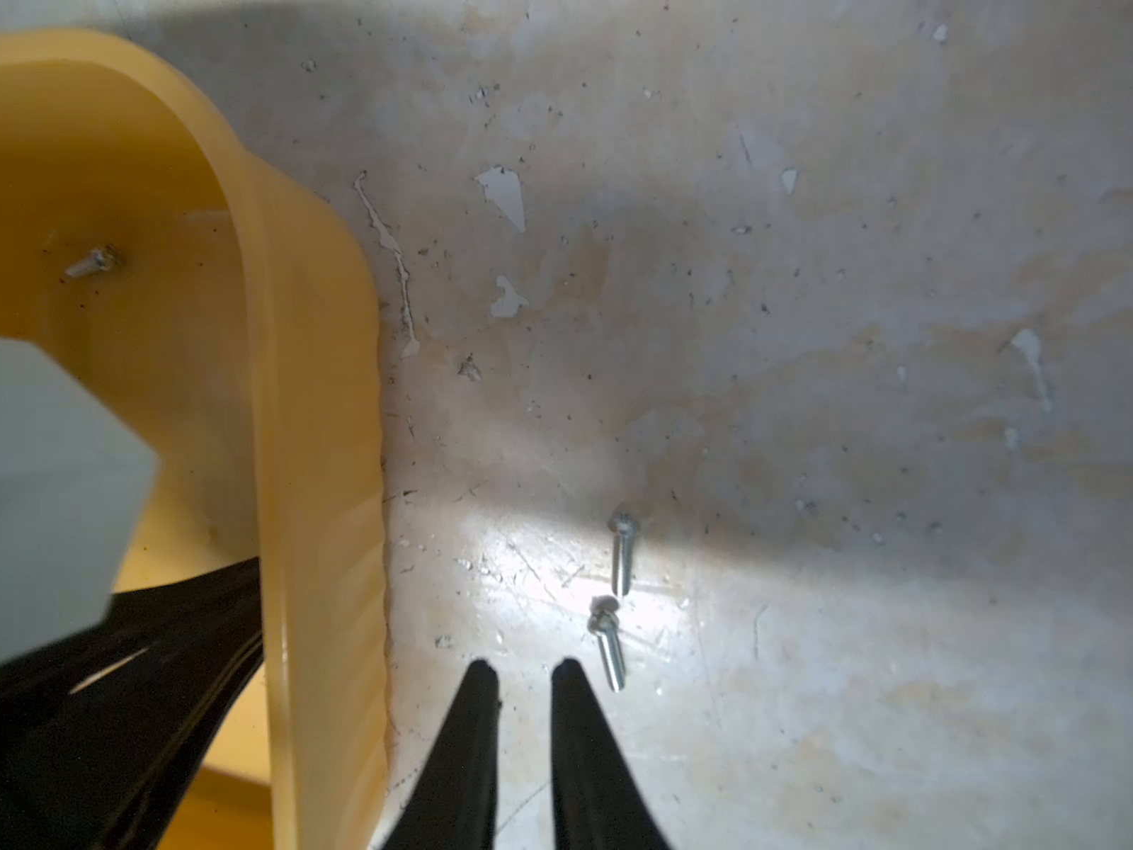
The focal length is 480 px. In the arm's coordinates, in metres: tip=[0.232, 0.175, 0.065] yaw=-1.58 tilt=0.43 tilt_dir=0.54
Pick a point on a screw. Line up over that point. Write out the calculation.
Screw: at (624, 526)
Going straight down, the gripper lands at: (542, 572)
Offset right in the image ≈ 0.024 m
Offset up in the image ≈ 0.016 m
Image right, in the arm's axes = (cos(yaw), sin(yaw)) = (cos(-1.58), sin(-1.58)) = (-0.009, -1.000)
Image up, in the arm's axes = (-sin(yaw), cos(yaw)) = (1.000, -0.009)
Move = offset right × image right + offset up × image up = 0.024 × (-0.009, -1.000) + 0.016 × (1.000, -0.009) = (0.016, -0.024) m
Target = tip + move = (0.232, 0.175) + (0.016, -0.024) = (0.248, 0.151) m
Length of the move = √(0.016² + (-0.024)²) = 0.029 m
Lined up to begin with (within 0.02 m)? 0.029 ≥ 0.02, so no
